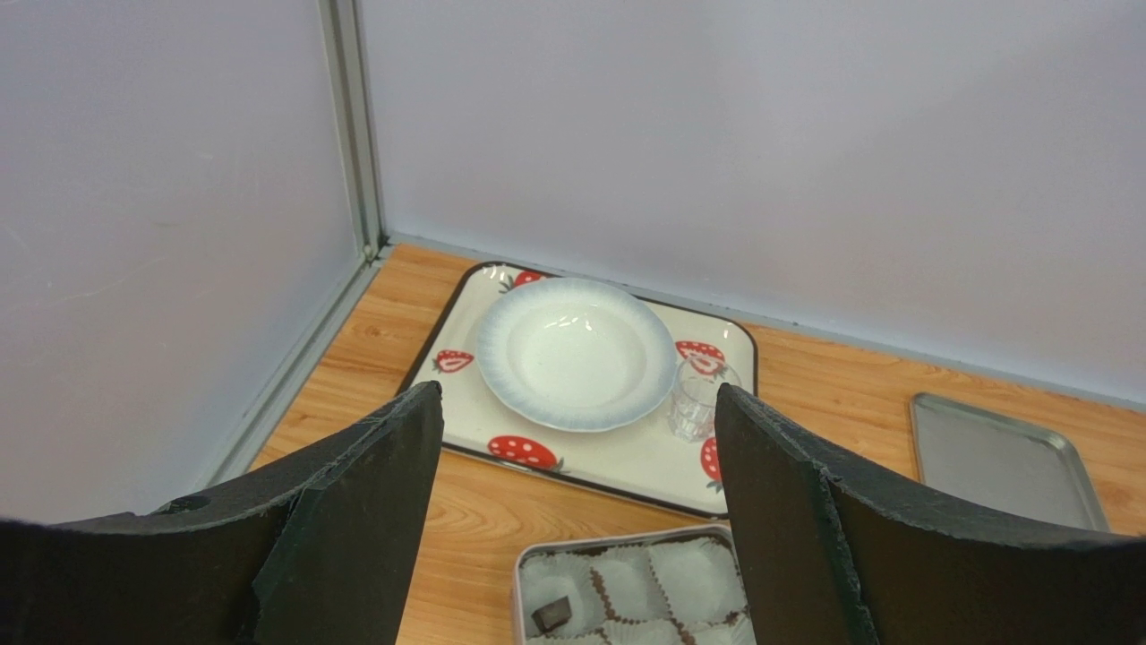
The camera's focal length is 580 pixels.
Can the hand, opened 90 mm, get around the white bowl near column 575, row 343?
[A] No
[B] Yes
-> A
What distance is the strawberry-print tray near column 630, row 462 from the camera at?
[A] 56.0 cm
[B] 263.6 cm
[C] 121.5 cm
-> A
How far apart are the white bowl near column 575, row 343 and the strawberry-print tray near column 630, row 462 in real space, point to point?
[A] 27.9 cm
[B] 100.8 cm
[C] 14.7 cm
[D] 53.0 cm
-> C
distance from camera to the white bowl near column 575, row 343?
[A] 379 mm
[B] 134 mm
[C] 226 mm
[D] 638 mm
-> D
